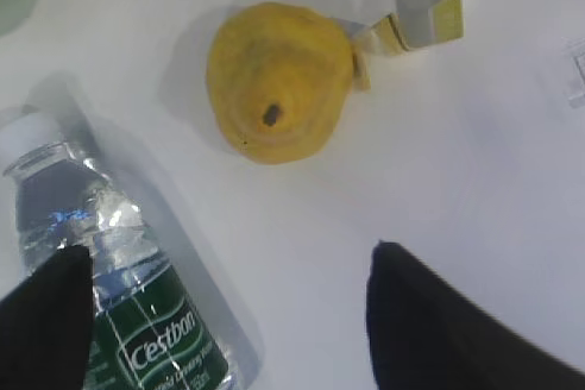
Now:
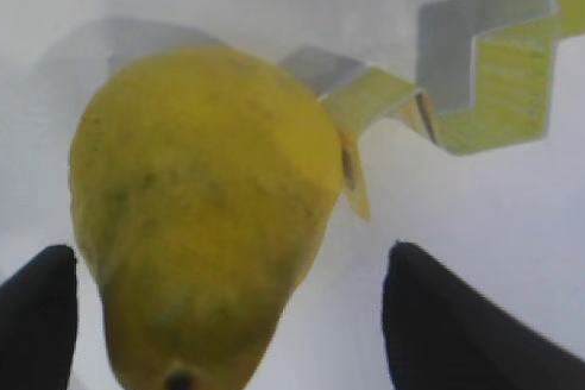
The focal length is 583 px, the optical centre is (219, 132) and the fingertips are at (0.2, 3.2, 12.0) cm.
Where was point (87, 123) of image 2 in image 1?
[215, 43]
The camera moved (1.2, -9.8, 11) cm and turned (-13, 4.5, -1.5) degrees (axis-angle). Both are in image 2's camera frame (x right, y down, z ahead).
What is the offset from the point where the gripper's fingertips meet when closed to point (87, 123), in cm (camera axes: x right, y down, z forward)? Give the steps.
Same point in image 1: (215, 43)
Lens distortion: small
Corrected for the turn = (215, 43) rotated by (13, -4.5, 1.5) degrees = (171, -101)
Disparity in y = -101 - 123 = -224 px
Pixels from centre = -101 - 132 = -233 px
Depth = (focal length · move down - pixels from centre · move ahead) / disparity = (583 · (-9.8) - (-233) · 11) / (-224) = (-5713.4 - (-2563)) / (-224) = -3150.4 / (-224) = 14.1 cm
Right of the camera = (x - centre x) · depth / focal length = (87 - 219) · 14.1 / 583 = -3.2 cm
Down from the camera = (y - centre y) · depth / focal length = (123 - 132) · 14.1 / 583 = -0.2 cm
Offset = (right, down, depth) - fingertips = (-3.2, -0.2, 14.1) - (0.2, 3.2, 12.0) = (-3.4, -3.4, 2.1) cm
Between the fingers? no
